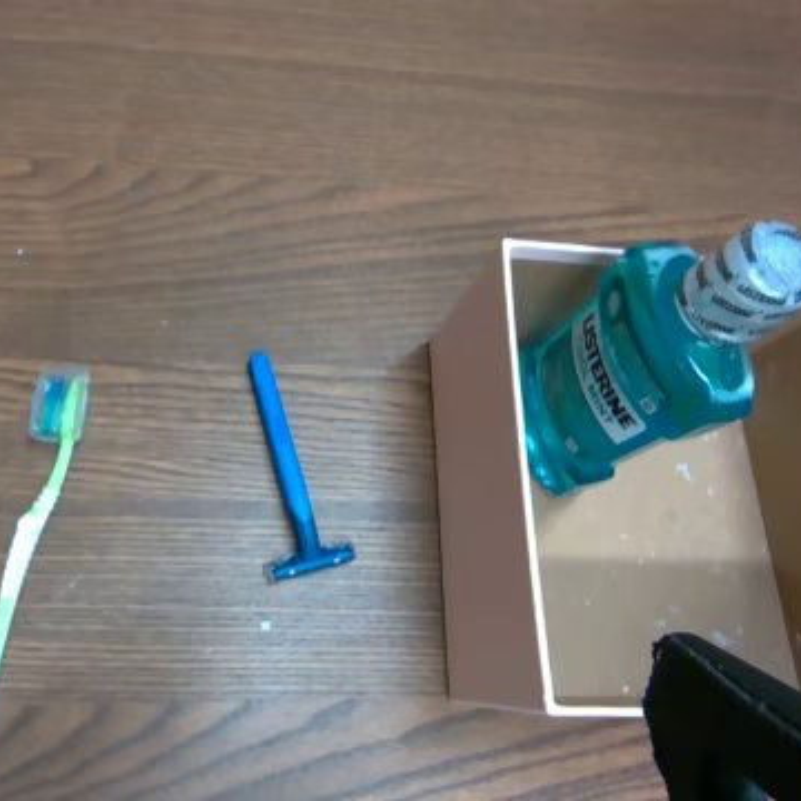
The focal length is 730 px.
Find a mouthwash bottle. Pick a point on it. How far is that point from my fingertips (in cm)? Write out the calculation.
Where the fingertips would meet: pixel (293, 658), depth ≈ 9.5 cm
Mouthwash bottle: pixel (637, 379), depth ≈ 26.5 cm
Forward = object depth - fingertip depth = 26.5 - 9.5 = 17.0 cm
Right of the fingertips ≈ 12.5 cm
Down from the fingertips ≈ -4.2 cm
Distance = √(forward² + right² + down²) = √(17.0² + 12.5² + (-4.2)²) = 21.5 cm
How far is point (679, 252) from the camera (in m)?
0.262
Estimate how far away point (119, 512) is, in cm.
34.1
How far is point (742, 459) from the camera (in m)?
0.397
